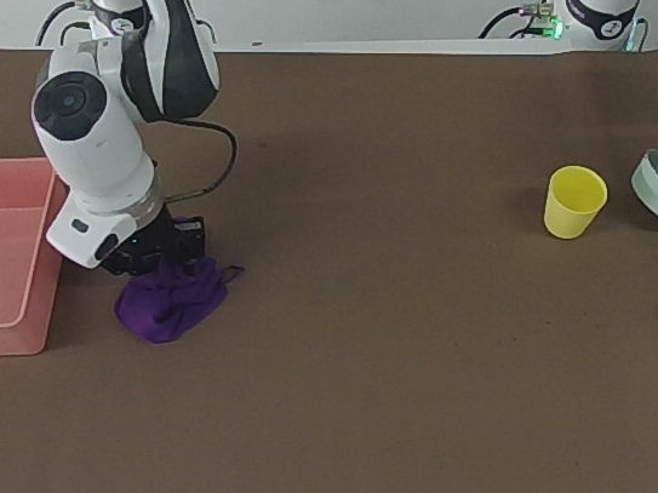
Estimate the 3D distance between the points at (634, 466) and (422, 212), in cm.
41.9
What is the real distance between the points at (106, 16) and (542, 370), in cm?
89.8
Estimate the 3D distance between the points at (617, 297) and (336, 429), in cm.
40.9
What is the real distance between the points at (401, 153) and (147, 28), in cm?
46.3
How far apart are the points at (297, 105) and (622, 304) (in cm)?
56.1
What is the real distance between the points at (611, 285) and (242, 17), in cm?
130.1
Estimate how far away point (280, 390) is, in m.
0.90
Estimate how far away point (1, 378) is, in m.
0.90
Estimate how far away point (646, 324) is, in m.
0.96
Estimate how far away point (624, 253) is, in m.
1.02
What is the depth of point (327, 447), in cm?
86.3
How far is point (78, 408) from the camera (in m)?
0.88
